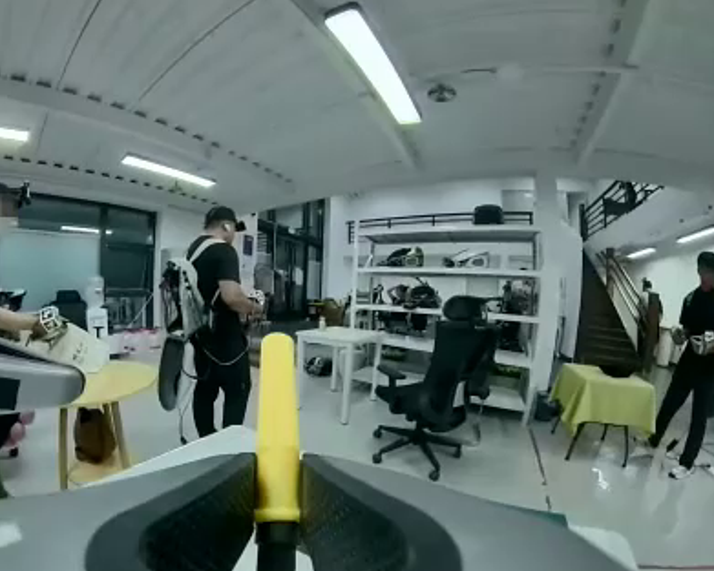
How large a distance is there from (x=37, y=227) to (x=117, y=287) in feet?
5.374

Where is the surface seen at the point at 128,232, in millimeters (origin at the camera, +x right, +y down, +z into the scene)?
(-3797, -1056, 3683)

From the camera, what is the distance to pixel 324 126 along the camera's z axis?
9.243ft

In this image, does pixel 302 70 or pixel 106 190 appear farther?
pixel 106 190

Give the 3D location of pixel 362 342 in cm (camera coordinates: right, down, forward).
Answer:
(5.8, 50.3, 247.3)

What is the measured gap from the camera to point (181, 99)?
1.985m

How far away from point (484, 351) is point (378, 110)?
2.068 meters

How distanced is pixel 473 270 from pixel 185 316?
2610 millimetres

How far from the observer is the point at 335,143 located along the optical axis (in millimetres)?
3189

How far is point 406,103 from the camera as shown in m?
1.948

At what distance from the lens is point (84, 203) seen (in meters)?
3.021

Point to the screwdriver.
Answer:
[276,449]

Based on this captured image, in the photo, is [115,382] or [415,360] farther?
[415,360]

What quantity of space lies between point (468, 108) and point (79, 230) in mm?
5371

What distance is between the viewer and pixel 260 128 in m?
2.712

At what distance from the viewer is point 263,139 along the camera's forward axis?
295.3 centimetres

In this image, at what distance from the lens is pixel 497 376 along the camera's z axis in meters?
3.217

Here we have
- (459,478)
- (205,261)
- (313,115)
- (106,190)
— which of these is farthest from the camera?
(106,190)
